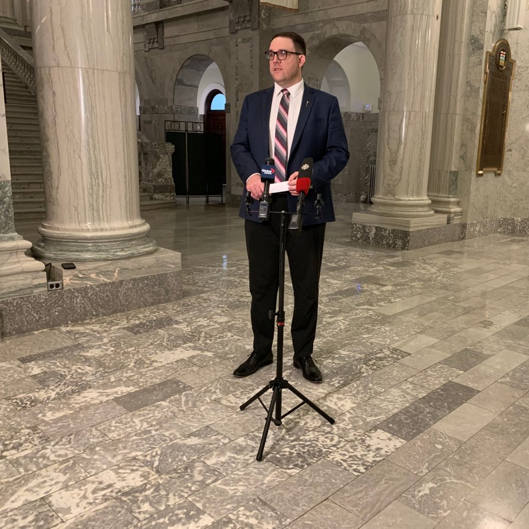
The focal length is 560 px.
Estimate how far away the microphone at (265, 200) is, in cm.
264.8
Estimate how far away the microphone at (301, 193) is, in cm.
264.5
